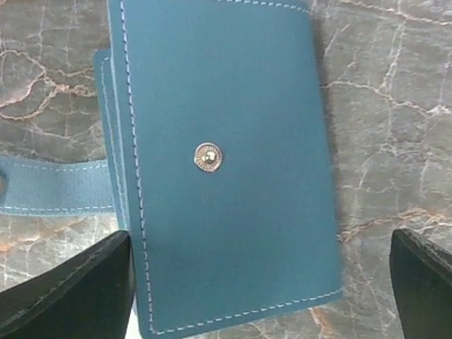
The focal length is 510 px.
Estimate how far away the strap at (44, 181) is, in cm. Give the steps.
Actual size ≈ 2.1 cm
Opposite edges: (44, 161), (44, 215)
Apparent size = 215 - 161 = 54 px
Depth = focal length · actual size / apparent size = 510 · 2.1 / 54 = 19.8 cm
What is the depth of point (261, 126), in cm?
16.4
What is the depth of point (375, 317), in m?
0.191
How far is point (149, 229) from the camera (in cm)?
14.5
